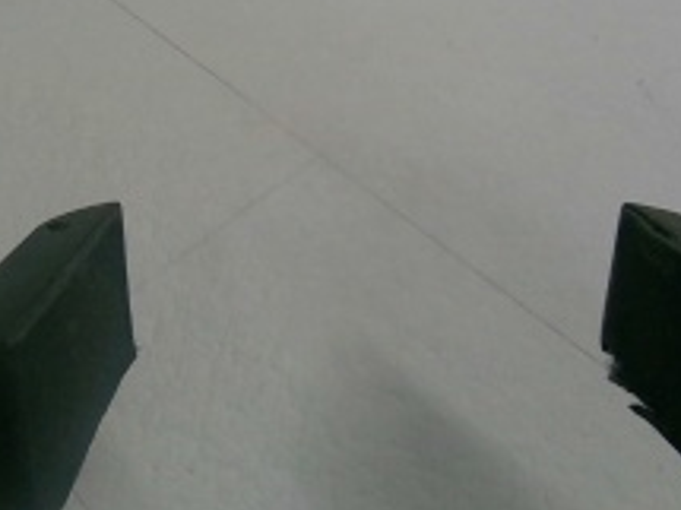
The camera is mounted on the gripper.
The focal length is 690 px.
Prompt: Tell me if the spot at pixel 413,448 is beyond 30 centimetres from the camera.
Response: No

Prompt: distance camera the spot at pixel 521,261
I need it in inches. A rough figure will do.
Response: 6 inches

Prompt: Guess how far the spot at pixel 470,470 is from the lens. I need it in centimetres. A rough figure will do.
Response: 13 centimetres

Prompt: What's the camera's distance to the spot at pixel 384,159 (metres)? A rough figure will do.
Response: 0.18 metres

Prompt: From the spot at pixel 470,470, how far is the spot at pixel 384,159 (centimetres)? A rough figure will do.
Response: 8 centimetres

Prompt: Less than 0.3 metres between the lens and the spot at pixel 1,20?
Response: Yes

